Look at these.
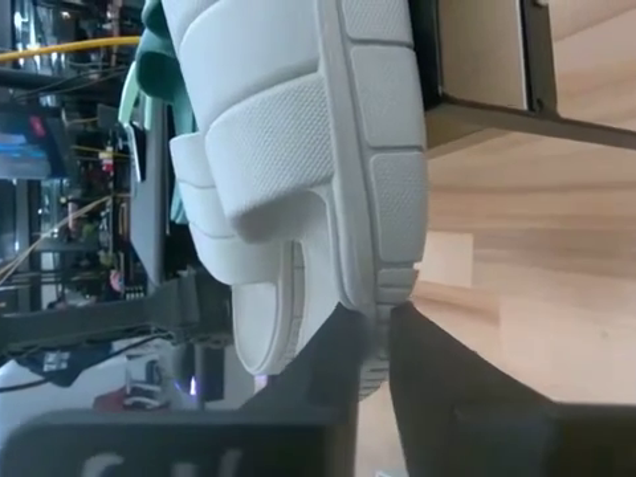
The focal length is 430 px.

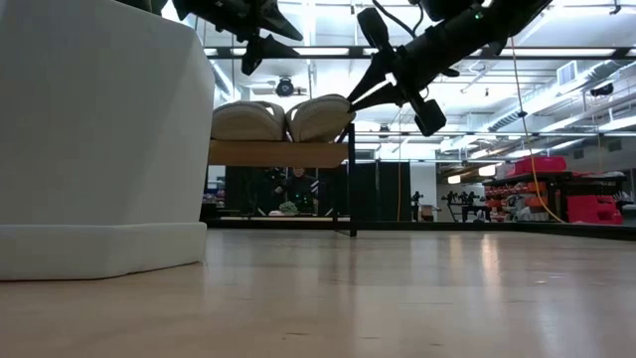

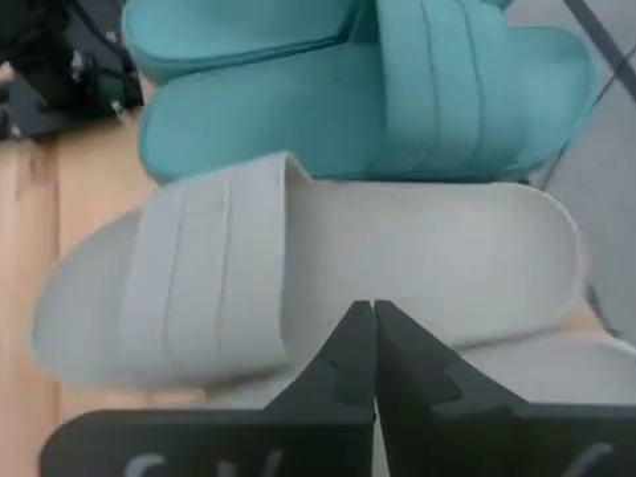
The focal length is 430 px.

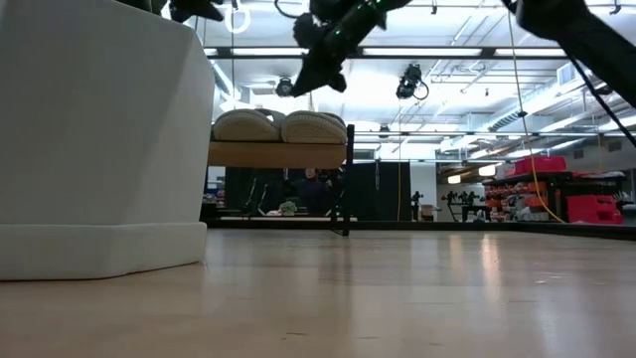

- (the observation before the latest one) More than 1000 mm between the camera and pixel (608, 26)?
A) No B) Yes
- B) Yes
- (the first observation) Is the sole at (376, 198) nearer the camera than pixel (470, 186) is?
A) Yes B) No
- A) Yes
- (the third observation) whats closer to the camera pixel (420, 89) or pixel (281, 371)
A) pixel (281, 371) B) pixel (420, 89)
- A) pixel (281, 371)
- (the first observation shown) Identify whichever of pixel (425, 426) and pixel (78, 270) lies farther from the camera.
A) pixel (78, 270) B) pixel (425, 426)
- A) pixel (78, 270)
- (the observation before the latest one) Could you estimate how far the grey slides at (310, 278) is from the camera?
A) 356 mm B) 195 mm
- B) 195 mm
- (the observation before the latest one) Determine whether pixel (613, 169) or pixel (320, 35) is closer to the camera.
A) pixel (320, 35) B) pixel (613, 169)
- A) pixel (320, 35)
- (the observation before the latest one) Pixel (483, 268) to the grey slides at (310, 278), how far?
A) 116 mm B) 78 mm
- B) 78 mm
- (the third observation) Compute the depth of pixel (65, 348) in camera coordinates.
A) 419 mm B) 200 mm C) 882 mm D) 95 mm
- B) 200 mm
